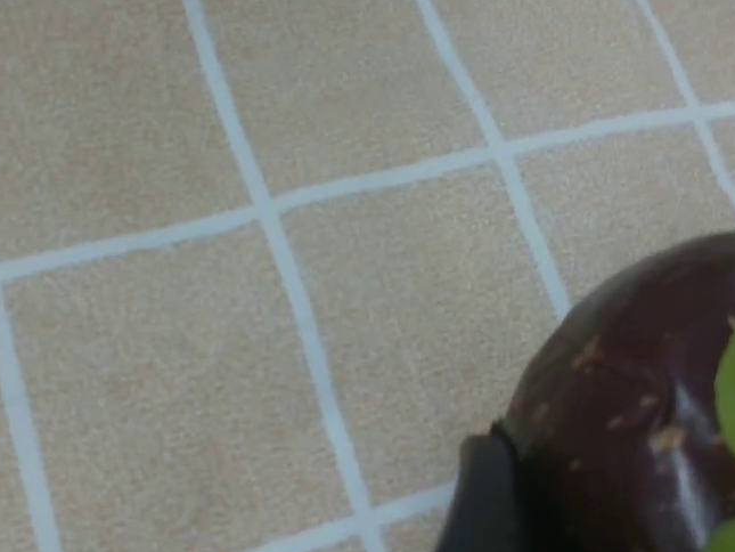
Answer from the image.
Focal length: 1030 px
### Which lies at the greater depth: the spot at pixel [675, 503] or the spot at pixel [670, 131]?
The spot at pixel [670, 131] lies farther out.

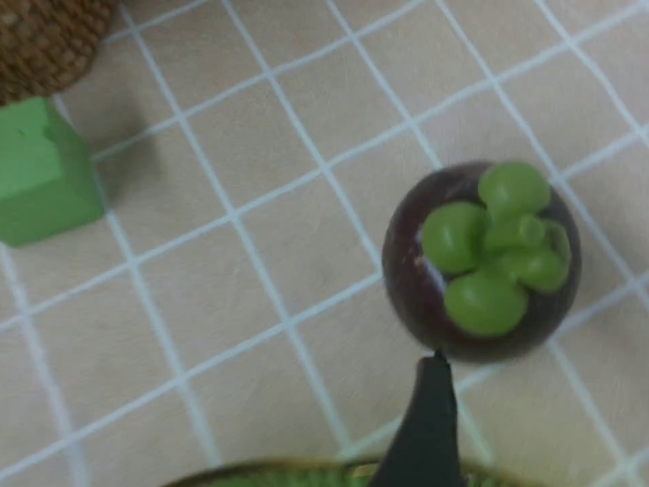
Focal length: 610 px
### Which lies at the greater depth: the spot at pixel [509, 79] or the spot at pixel [555, 267]?
The spot at pixel [509, 79] lies farther out.

